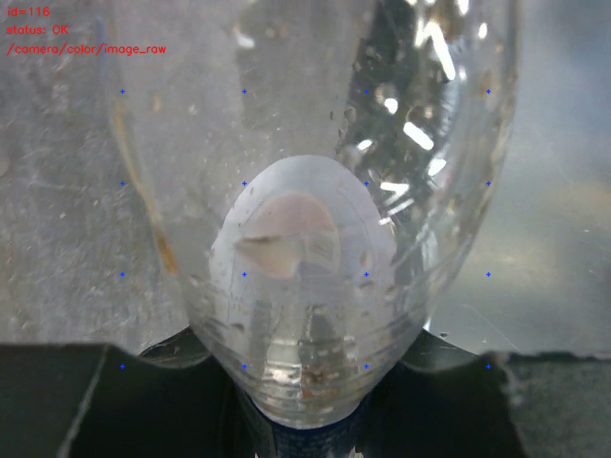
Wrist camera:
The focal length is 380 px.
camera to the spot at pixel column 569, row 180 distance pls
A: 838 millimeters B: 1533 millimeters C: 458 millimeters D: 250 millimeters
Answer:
C
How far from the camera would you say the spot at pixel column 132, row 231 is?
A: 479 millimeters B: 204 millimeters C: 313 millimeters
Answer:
C
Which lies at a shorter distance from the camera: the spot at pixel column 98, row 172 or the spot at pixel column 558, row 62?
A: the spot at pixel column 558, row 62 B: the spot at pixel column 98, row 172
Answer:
B
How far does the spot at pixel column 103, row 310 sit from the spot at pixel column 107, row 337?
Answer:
22 millimeters
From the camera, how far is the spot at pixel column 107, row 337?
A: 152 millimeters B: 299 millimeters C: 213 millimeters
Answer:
B
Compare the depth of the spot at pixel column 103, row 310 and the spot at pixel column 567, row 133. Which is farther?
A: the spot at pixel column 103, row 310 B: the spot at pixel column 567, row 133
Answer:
B
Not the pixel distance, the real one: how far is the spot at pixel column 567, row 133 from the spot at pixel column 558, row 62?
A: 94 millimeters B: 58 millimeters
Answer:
A
